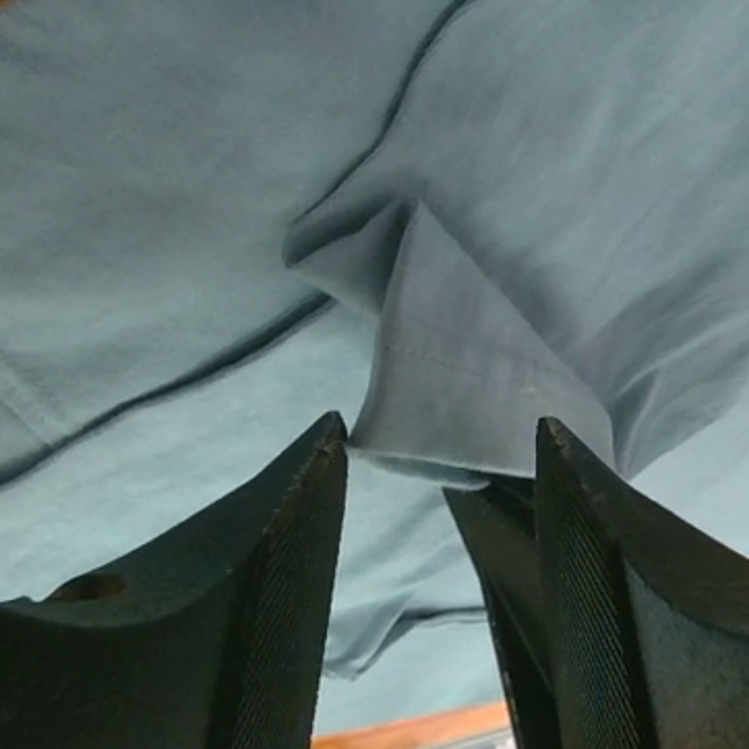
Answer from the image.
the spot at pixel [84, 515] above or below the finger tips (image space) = below
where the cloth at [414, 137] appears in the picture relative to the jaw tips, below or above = above
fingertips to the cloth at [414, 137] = 5 cm
